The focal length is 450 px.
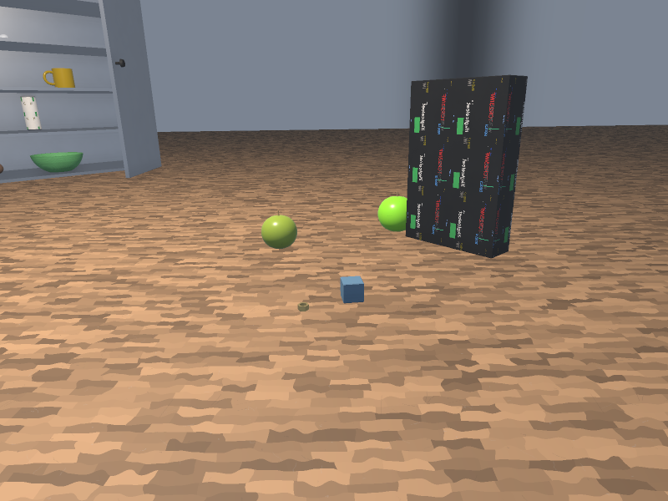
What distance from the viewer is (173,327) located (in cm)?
52.9

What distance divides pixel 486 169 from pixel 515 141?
6.2 centimetres

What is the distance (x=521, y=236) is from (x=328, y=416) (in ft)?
2.100

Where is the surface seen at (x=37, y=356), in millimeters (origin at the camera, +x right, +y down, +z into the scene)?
(-312, 111, 472)

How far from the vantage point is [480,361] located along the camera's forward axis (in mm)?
451

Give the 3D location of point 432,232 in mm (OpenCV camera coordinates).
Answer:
(183, -33, 829)

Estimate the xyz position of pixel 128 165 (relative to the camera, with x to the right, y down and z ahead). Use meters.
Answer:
(-0.761, -0.313, 1.658)

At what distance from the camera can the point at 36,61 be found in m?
1.850

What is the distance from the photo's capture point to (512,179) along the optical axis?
73.6cm

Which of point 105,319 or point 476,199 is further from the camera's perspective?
point 476,199

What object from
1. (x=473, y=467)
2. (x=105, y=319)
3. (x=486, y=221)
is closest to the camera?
(x=473, y=467)

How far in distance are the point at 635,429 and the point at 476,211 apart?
0.448m

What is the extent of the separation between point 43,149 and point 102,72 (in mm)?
437

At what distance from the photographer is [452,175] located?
0.772 metres

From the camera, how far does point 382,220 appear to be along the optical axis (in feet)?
2.938

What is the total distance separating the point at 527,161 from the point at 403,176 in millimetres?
724

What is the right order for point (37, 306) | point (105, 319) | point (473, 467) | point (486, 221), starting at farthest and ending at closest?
point (486, 221) > point (37, 306) > point (105, 319) > point (473, 467)

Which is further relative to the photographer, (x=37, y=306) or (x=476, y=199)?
(x=476, y=199)

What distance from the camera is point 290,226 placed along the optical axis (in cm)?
79.4

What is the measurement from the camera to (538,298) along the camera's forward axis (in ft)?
1.948

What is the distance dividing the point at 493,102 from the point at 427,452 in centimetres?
54.8

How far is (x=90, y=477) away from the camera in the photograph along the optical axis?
0.315 meters

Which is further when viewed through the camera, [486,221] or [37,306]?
[486,221]
